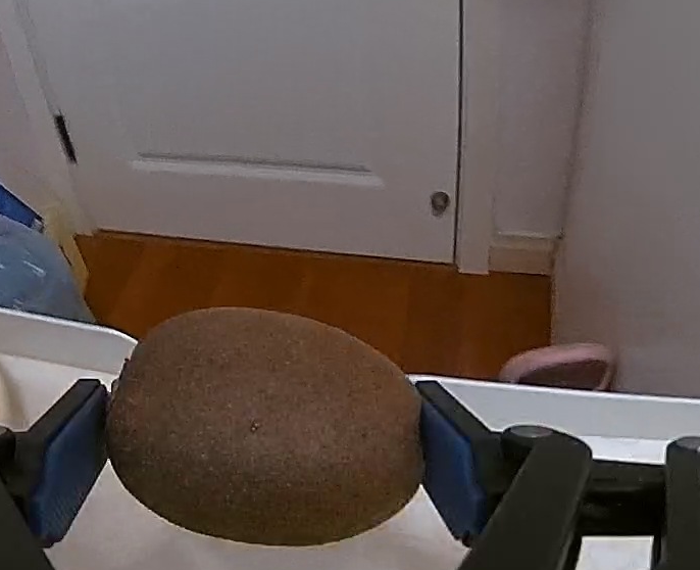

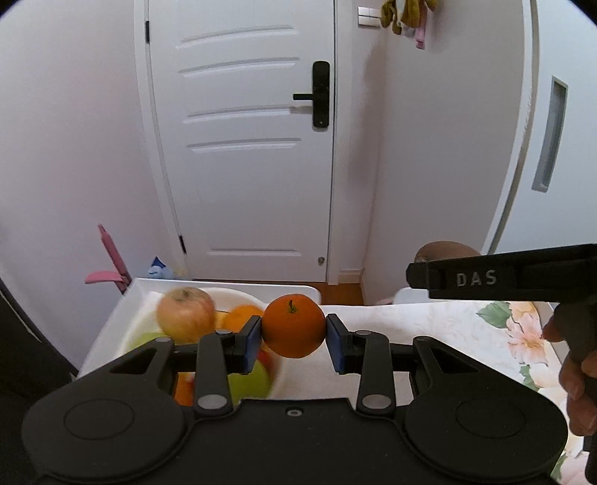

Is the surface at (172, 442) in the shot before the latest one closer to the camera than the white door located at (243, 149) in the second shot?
yes
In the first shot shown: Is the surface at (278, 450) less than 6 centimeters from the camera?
no
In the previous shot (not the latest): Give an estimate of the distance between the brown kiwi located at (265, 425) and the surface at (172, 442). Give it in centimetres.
1.5 centimeters
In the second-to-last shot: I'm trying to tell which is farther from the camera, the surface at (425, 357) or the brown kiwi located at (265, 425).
the surface at (425, 357)
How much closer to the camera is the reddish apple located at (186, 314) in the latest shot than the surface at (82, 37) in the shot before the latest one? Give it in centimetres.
94.8 centimeters
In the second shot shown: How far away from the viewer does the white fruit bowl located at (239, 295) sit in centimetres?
35.1 centimeters
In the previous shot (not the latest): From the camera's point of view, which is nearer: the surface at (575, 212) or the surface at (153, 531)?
the surface at (153, 531)
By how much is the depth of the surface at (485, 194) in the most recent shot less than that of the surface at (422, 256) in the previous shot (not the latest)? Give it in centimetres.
108.6 centimeters
